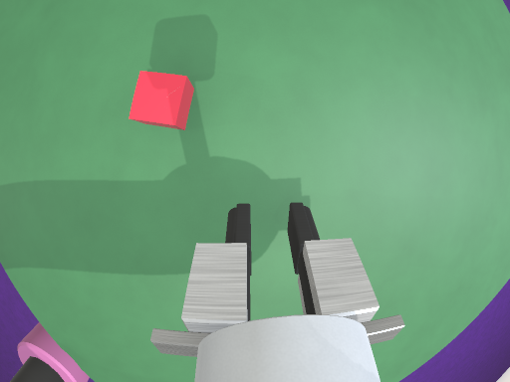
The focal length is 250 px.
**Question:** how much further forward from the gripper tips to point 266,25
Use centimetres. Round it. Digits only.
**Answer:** 7

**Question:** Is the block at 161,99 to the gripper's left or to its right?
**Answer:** left

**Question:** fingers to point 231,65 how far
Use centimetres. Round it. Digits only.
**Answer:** 10

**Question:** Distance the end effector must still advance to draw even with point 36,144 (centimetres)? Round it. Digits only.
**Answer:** 3

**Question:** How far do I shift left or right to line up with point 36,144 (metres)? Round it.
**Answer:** left by 0.18

